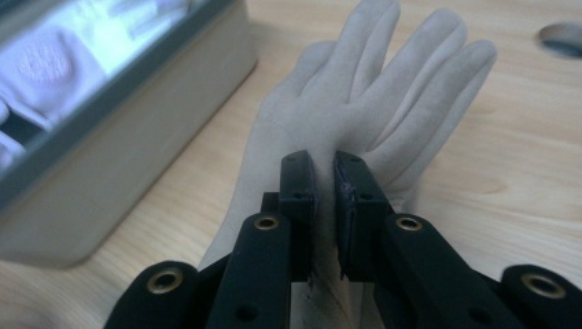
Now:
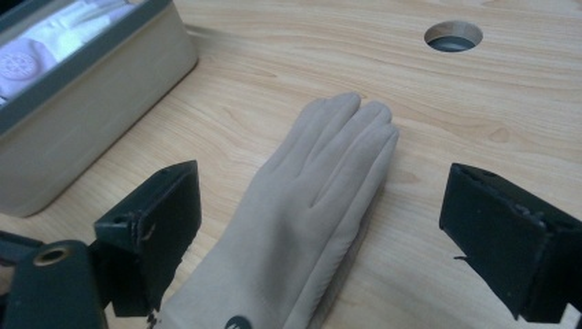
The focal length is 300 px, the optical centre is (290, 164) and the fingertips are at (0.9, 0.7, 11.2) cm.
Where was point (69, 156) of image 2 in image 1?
[123, 187]
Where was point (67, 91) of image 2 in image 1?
[132, 102]
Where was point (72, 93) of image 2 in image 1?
[135, 105]
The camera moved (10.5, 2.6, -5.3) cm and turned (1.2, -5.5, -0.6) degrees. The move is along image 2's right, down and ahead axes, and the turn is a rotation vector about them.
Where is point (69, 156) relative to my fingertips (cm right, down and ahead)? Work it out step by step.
Same point in image 1: (123, 187)
Lens distortion: small
Without the rotation = (123, 187) rotated by (-1.2, 5.5, 0.6) degrees = (158, 191)
Shift in x = 158 − 69 = 89 px
Pixels from centre = 158 − 290 = -132 px
Depth = (focal length × move right − pixels from centre × move ahead) ÷ shift = (300 × 10.5 − (-132) × (-5.3)) ÷ 89 = (3150 − 699.6) ÷ 89 = 2450.4 ÷ 89 = 27.5 cm
Right of the camera ≈ -20.5 cm
Down from the camera ≈ -0.7 cm
Offset = (right, down, depth) − fingertips = (-20.5, -0.7, 27.5) − (0.9, 0.7, 11.2) = (-21.4, -1.4, 16.3) cm
Between the fingers? no
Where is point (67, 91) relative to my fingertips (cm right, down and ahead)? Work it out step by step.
Same point in image 1: (132, 102)
Lens distortion: small
Without the rotation = (132, 102) rotated by (-1.2, 5.5, 0.6) degrees = (168, 110)
Shift in x = 168 − 67 = 101 px
Pixels from centre = 168 − 290 = -122 px
Depth = (focal length × move right − pixels from centre × move ahead) ÷ shift = (300 × 10.5 − (-122) × (-5.3)) ÷ 101 = (3150 − 646.6) ÷ 101 = 2503.4 ÷ 101 = 24.8 cm
Right of the camera ≈ -18.6 cm
Down from the camera ≈ -6.1 cm
Offset = (right, down, depth) − fingertips = (-18.6, -6.1, 24.8) − (0.9, 0.7, 11.2) = (-19.5, -6.8, 13.6) cm
Between the fingers? no
